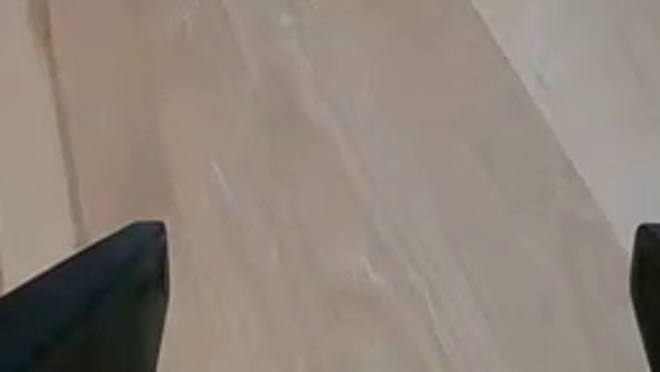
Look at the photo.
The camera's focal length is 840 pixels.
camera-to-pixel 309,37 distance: 0.340 m
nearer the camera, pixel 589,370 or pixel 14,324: Pixel 14,324
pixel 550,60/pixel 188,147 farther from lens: Pixel 188,147
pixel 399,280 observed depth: 0.282 m
